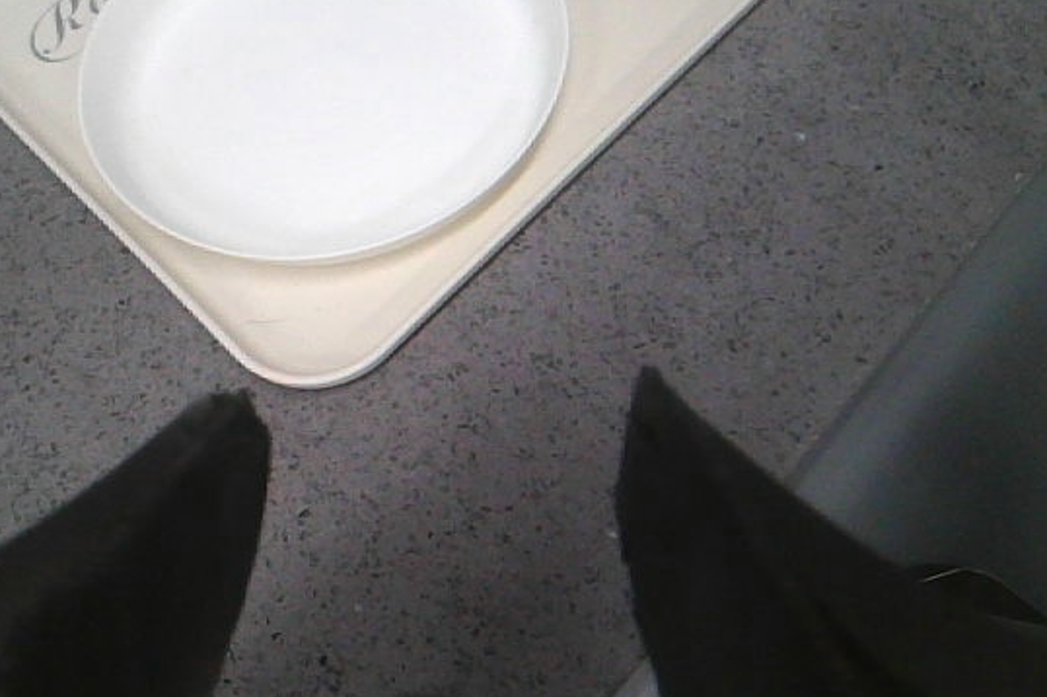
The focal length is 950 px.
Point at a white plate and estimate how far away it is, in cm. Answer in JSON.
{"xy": [331, 61], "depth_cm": 37.3}
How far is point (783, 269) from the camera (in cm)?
31.2
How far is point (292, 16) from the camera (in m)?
0.387
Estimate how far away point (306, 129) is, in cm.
35.8
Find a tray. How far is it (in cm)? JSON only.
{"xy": [306, 326], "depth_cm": 32.0}
